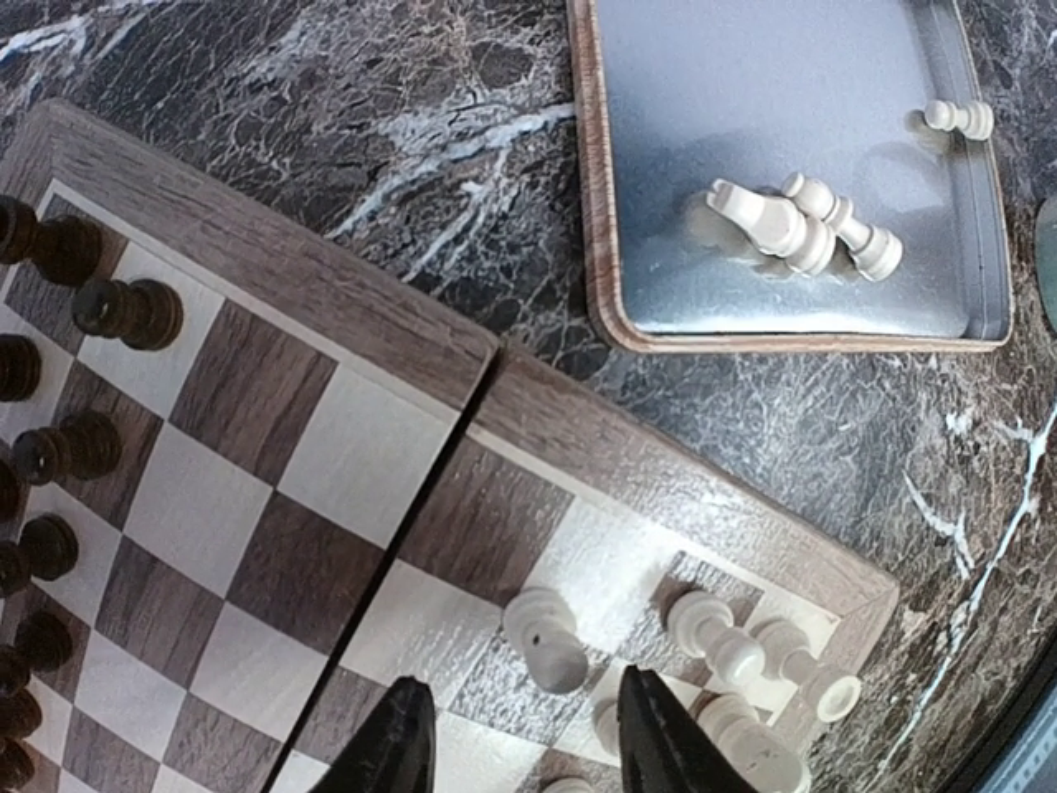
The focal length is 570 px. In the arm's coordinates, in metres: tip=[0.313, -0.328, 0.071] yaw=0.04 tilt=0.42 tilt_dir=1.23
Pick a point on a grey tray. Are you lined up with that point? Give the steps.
Grey tray: pixel (699, 91)
Where the gripper would land: (519, 675)
Gap right in the image ≈ 0.065 m
Gap up in the image ≈ 0.145 m
Image right, in the arm's axes = (cos(yaw), sin(yaw)) = (cos(0.04), sin(0.04)) = (0.999, 0.040)
Image up, in the arm's axes = (-sin(yaw), cos(yaw)) = (-0.040, 0.999)
Move = gap right * image right + gap up * image up = 0.065 * (0.999, 0.040) + 0.145 * (-0.040, 0.999) = (0.059, 0.147) m
Goal = tip + move = (0.313, -0.328) + (0.059, 0.147) = (0.372, -0.181) m
Distance to move = sqrt(0.059^2 + 0.147^2) = 0.158 m
Lined up (within 0.02 m)? 0.158 >= 0.02, so no
